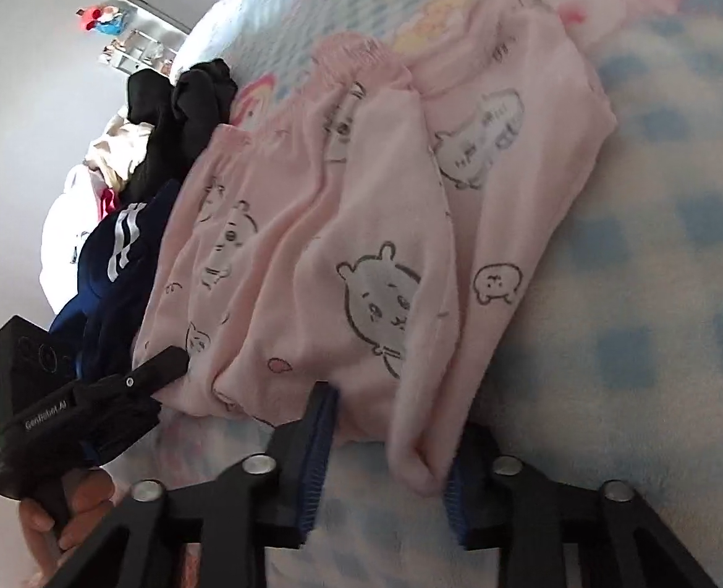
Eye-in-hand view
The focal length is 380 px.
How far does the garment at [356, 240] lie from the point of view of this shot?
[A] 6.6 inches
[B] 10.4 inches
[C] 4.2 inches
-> [C] 4.2 inches
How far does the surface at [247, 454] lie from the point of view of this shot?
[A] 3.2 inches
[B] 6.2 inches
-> [B] 6.2 inches
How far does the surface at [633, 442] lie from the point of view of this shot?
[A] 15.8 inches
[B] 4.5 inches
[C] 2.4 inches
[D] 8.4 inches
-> [C] 2.4 inches
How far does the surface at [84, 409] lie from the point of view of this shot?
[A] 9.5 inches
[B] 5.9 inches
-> [B] 5.9 inches
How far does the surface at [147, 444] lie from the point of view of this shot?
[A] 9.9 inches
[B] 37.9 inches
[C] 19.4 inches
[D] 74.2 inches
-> [A] 9.9 inches
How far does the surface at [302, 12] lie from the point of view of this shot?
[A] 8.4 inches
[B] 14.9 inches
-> [B] 14.9 inches
